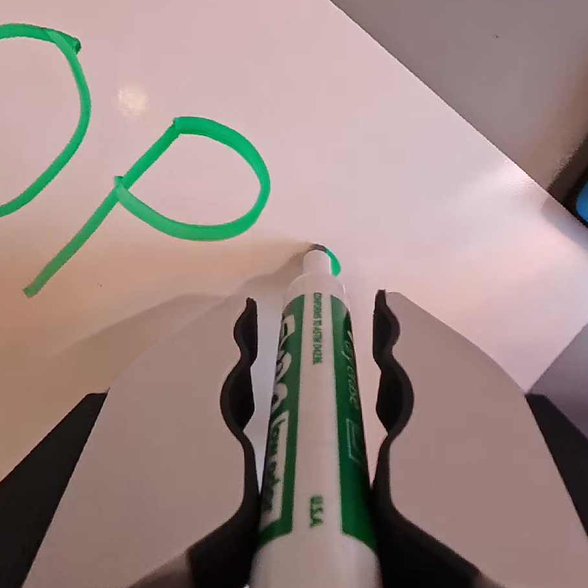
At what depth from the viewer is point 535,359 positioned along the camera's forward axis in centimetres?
16.6

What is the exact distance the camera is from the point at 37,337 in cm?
16.5

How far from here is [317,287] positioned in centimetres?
12.4

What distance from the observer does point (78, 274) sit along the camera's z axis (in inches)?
6.40

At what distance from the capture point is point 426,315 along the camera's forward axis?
11.6cm

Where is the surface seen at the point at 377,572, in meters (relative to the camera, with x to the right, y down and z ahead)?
(0.011, 0.037, 0.065)

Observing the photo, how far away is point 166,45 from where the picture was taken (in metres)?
0.15

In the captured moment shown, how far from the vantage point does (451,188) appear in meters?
0.16

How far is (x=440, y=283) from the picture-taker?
163mm

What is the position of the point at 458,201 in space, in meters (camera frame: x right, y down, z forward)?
(0.051, -0.027, 0.160)

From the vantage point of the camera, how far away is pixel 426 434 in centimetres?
8.3
